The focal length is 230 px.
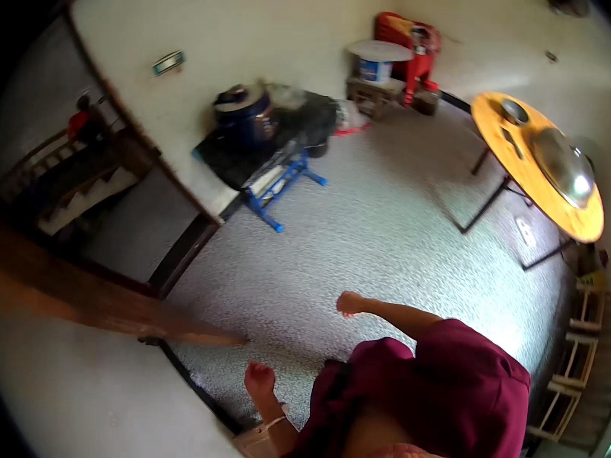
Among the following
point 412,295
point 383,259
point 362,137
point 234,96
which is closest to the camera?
point 234,96

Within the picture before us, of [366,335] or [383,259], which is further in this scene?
[383,259]

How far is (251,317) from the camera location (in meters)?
1.40

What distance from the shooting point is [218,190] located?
4.806ft

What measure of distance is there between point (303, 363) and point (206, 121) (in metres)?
1.42

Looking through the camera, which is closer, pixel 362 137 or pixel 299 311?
pixel 299 311

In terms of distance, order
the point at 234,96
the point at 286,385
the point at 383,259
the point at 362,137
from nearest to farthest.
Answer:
the point at 234,96, the point at 286,385, the point at 383,259, the point at 362,137

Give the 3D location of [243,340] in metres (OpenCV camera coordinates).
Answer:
(-0.409, 0.698, 1.325)

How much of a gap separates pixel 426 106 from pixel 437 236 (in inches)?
53.95

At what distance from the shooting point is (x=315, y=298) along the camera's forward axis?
4.568 ft

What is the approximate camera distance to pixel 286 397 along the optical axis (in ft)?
3.69

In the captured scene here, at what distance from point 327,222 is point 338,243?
0.17m

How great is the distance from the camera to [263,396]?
0.44 metres

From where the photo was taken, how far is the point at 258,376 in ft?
1.61

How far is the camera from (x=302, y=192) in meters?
1.74

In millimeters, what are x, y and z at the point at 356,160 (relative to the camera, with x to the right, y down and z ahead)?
(402, -559, 1797)

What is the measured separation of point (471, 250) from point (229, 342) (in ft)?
5.86

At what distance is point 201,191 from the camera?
130.1cm

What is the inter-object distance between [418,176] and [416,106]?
815mm

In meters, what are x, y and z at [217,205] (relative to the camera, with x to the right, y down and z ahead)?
(-0.613, -0.172, 1.549)

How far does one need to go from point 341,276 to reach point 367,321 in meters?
0.32

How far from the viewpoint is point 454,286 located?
4.165ft

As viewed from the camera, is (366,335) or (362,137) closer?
(366,335)
